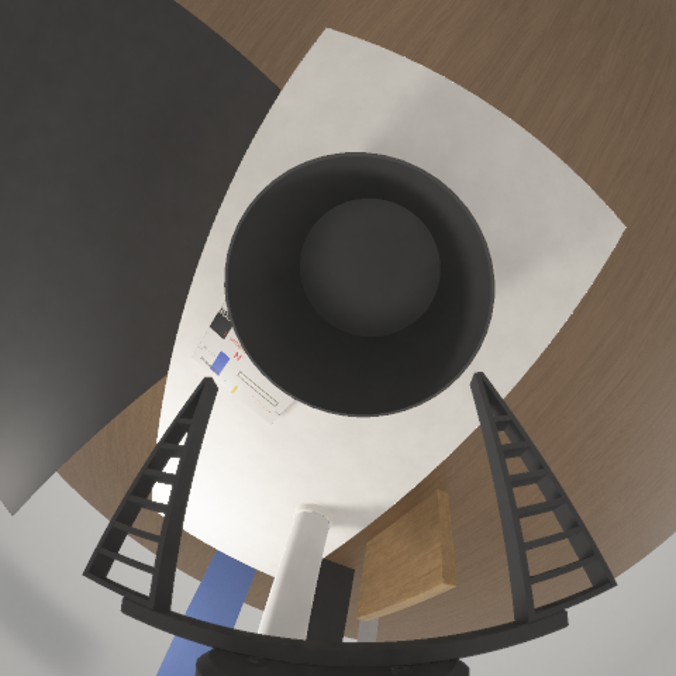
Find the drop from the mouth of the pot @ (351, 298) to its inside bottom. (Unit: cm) 15.1 cm
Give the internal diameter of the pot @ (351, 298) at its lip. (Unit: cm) 24.1 cm
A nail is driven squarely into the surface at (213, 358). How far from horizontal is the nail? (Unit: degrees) 90°
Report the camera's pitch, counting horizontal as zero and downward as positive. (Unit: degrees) 65°
